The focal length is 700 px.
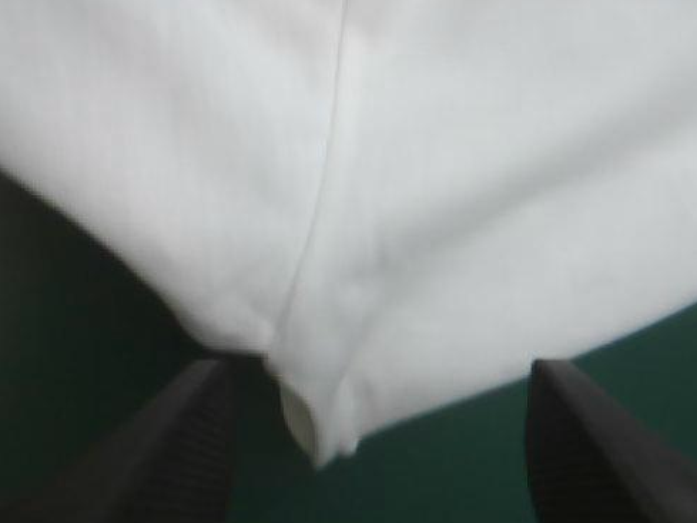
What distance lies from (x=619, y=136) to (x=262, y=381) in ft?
0.369

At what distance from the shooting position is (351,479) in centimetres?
19.6

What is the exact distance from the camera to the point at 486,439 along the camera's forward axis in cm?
19.9

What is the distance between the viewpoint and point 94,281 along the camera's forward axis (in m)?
0.174

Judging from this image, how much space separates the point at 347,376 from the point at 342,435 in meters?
0.016

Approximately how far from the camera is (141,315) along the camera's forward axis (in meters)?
0.178

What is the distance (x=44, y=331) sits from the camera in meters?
0.175

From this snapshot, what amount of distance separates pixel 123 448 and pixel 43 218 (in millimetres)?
97

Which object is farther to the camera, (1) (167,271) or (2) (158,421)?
(1) (167,271)

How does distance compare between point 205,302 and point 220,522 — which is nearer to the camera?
point 220,522

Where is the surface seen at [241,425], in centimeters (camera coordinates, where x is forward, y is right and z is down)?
(18.7, -2.8, 4.2)

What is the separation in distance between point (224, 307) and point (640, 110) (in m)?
0.118

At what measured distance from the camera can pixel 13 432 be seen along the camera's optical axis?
0.178 meters

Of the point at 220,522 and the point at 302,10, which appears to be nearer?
the point at 220,522

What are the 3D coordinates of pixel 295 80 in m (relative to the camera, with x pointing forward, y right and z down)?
(0.169, -0.013, -0.044)

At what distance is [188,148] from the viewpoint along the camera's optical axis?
16.6 centimetres

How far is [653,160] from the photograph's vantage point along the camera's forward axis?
187mm

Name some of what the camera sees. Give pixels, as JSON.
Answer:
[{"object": "T-shirt", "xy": [399, 131]}]
